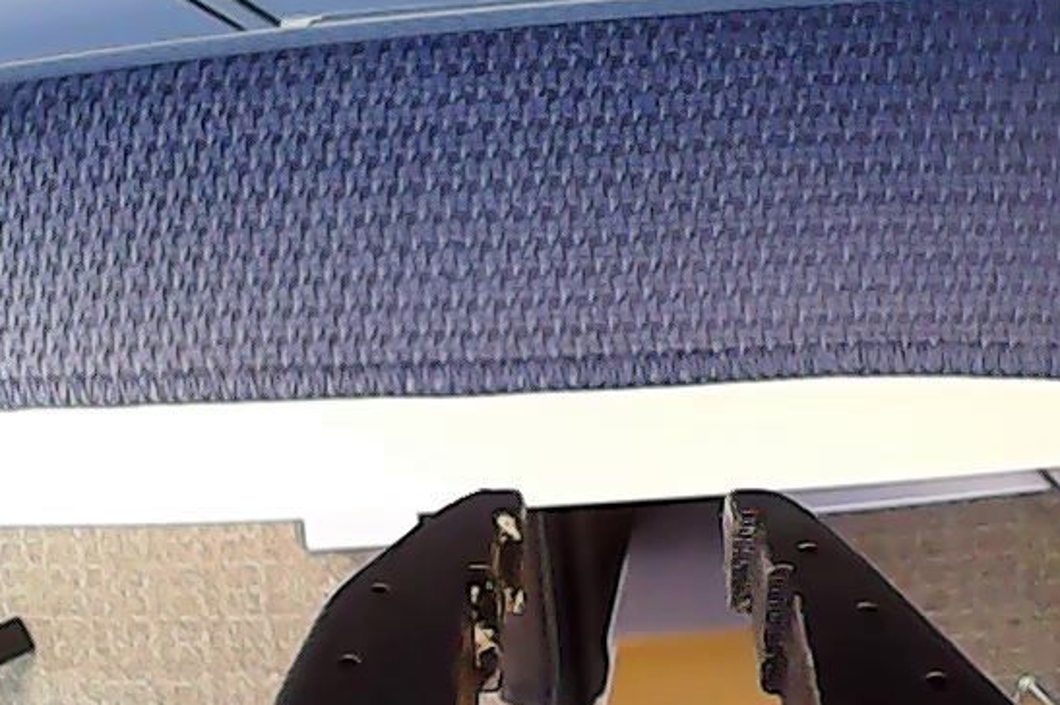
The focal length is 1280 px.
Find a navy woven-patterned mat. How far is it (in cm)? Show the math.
Position in the image: (570, 196)
Endpoints: (564, 28), (574, 386)
Apparent span = √((574 - 564)² + (386 - 28)²) = 358 px
True span ≈ 7.8 cm
Distance from the camera = focal length · true span / apparent span = 1280 · 7.8 / 358 = 27.9 cm
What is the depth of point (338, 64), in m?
0.278
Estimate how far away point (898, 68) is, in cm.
27.1
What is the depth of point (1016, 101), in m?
0.270
